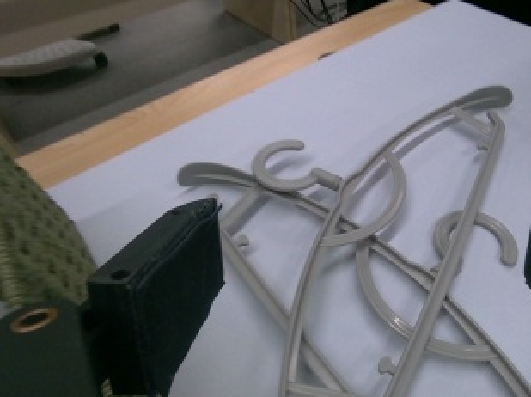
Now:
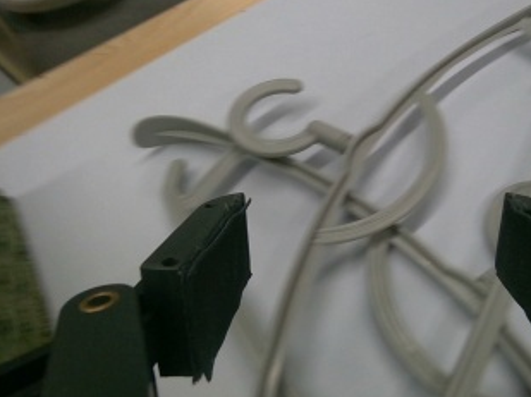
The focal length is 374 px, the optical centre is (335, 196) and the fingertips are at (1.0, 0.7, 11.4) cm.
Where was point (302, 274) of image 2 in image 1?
[312, 269]
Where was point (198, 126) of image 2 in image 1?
[229, 170]
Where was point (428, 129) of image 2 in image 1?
[394, 175]
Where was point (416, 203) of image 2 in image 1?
[387, 222]
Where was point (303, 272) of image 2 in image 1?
[313, 268]
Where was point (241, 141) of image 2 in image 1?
[262, 181]
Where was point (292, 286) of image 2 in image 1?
[307, 276]
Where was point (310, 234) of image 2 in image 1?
[316, 243]
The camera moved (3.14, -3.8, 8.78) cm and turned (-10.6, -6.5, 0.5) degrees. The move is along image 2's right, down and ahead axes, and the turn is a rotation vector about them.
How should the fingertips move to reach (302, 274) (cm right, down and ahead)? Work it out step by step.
Same point in image 1: (312, 269)
Lens distortion: small
With the camera's turn undone = (312, 269) rotated by (10.6, 6.5, -0.5) degrees = (355, 199)
Shift in y = 199 - 274 = -75 px
Pixels from centre = 199 - 196 = 3 px
Depth = (focal length * move down - pixels from centre * move ahead) / shift = (374 * (-3.8) - 3 * 8.78) / (-75) = (-1421.2 - 26.34) / (-75) = -1447.54 / (-75) = 19.3 cm
Right of the camera = (x - centre x) * depth / focal length = (302 - 335) * 19.3 / 374 = -1.7 cm
Down from the camera = (y - centre y) * depth / focal length = (274 - 196) * 19.3 / 374 = 4.0 cm
Offset = (right, down, depth) - fingertips = (-1.7, 4.0, 19.3) - (1.0, 0.7, 11.4) = (-2.7, 3.3, 7.9) cm
Between the fingers? no
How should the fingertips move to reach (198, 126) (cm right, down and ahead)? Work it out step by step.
Same point in image 1: (229, 170)
Lens distortion: small
With the camera's turn undone = (229, 170) rotated by (10.6, 6.5, -0.5) degrees = (271, 101)
Shift in x = 271 - 198 = 73 px
Pixels from centre = 271 - 335 = -64 px
Depth = (focal length * move right - pixels from centre * move ahead) / shift = (374 * 3.14 - (-64) * 8.78) / 73 = (1174.36 - (-561.92)) / 73 = 1736.28 / 73 = 23.8 cm
Right of the camera = (x - centre x) * depth / focal length = (198 - 335) * 23.8 / 374 = -8.7 cm
Down from the camera = (y - centre y) * depth / focal length = (126 - 196) * 23.8 / 374 = -4.5 cm
Offset = (right, down, depth) - fingertips = (-8.7, -4.5, 23.8) - (1.0, 0.7, 11.4) = (-9.7, -5.2, 12.4) cm
Between the fingers? no
